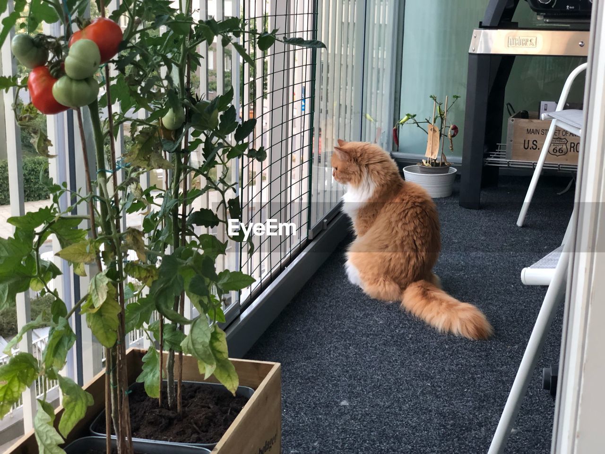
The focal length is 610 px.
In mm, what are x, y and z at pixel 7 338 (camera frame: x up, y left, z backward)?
(-192, 509, -1058)

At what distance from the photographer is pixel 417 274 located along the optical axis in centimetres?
218

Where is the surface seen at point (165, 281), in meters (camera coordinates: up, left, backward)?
(-0.06, 0.16, -0.70)

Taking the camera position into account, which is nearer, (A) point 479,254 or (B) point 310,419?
(B) point 310,419

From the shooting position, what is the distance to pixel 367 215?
2406 millimetres

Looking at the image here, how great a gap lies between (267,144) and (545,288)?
122cm

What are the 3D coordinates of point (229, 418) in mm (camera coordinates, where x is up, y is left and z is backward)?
(-314, 119, -1003)

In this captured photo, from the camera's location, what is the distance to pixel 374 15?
11.4 feet

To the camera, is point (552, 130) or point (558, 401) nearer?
point (558, 401)

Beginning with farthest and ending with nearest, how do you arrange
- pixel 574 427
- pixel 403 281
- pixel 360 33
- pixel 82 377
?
pixel 360 33
pixel 403 281
pixel 82 377
pixel 574 427

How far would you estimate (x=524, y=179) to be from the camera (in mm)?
3992

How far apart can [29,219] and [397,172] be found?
72.8 inches

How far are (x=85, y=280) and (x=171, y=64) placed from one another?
576 millimetres

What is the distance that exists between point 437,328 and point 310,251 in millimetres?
676

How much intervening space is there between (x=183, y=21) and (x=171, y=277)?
29cm

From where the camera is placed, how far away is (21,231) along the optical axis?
0.66 meters

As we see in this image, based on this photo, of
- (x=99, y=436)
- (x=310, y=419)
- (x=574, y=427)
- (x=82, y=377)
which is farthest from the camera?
(x=310, y=419)

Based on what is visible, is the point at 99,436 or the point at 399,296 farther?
the point at 399,296

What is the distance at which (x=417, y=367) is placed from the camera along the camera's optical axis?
5.92 feet

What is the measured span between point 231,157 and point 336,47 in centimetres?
203

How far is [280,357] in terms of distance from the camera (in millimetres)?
1866

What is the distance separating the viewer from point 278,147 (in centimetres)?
215

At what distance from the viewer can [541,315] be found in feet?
3.71
